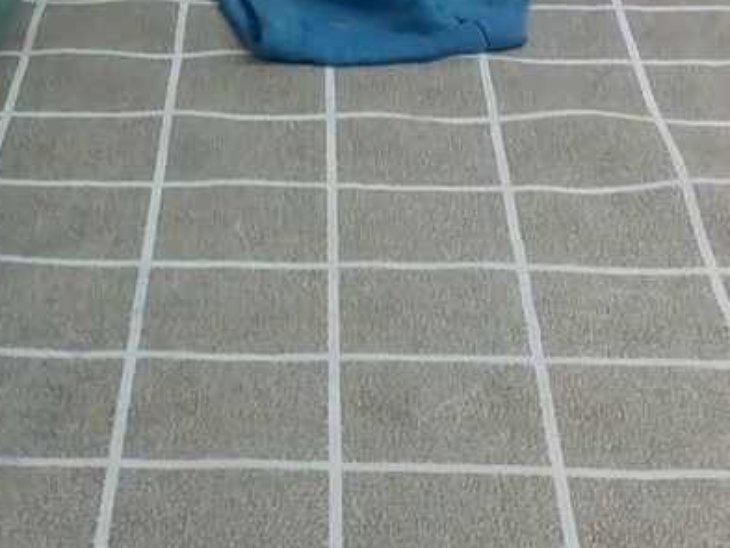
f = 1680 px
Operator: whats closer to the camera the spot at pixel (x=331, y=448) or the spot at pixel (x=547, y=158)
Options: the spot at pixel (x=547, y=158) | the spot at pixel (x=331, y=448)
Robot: the spot at pixel (x=331, y=448)
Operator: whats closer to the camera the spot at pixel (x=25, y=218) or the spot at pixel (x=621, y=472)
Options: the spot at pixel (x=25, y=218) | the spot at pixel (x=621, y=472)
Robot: the spot at pixel (x=621, y=472)
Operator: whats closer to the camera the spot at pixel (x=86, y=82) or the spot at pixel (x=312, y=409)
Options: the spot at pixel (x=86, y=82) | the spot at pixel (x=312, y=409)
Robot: the spot at pixel (x=312, y=409)
